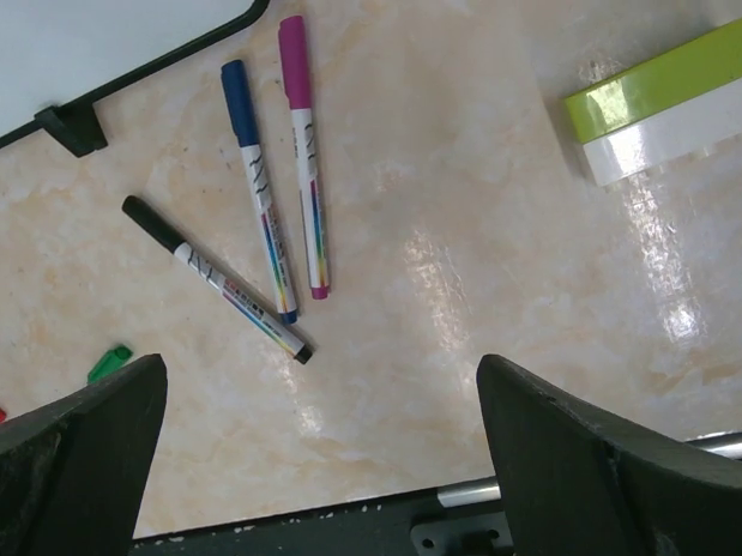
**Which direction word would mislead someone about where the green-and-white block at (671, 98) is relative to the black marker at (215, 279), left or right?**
left

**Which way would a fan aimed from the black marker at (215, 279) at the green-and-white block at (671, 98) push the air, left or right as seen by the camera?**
right

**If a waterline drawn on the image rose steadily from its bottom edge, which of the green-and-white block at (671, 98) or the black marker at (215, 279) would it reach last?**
the green-and-white block

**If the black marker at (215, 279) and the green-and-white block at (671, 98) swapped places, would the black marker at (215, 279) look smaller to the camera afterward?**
no

